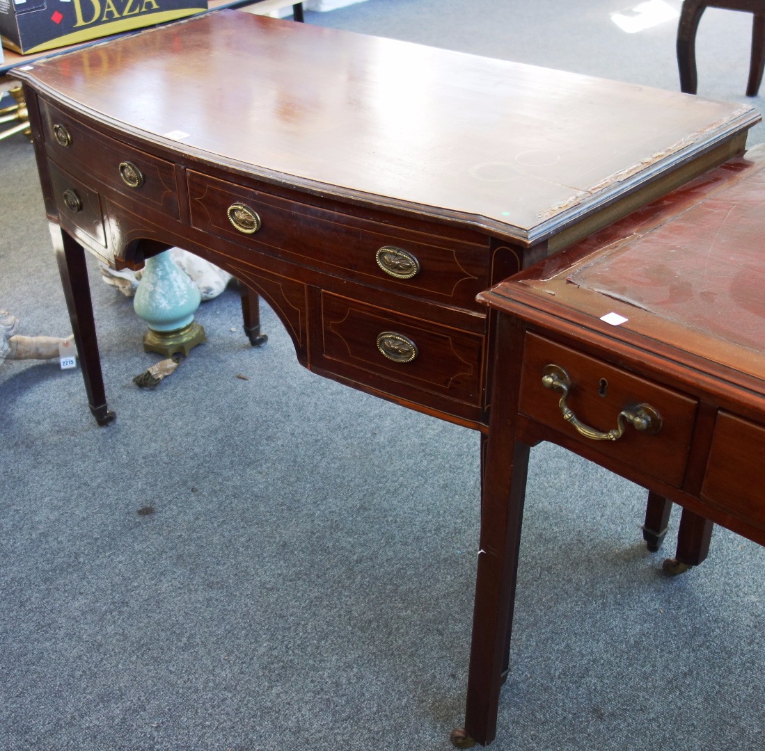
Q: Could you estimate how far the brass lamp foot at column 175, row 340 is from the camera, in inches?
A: approx. 131.2 inches
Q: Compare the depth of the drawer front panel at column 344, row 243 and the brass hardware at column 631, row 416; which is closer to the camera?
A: the brass hardware
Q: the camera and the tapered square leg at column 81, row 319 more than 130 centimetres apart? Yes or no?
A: yes
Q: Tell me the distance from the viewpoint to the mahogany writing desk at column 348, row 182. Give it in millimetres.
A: approx. 2065 millimetres
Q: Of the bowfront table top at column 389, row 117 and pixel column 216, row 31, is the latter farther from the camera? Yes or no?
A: yes
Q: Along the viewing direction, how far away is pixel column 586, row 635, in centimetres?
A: approx. 247.0 centimetres
